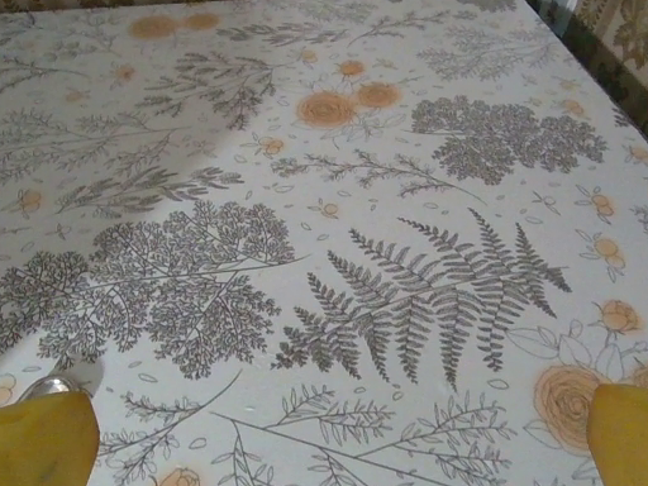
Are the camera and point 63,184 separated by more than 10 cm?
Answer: yes
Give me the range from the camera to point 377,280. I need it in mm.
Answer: Depth: 259 mm.
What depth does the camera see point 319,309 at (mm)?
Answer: I'd estimate 248 mm.
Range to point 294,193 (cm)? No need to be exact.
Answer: Depth: 30 cm.
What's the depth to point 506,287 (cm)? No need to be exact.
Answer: Point 506,287 sits about 26 cm away.
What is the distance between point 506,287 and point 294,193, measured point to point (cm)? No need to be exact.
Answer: Straight line: 13 cm.
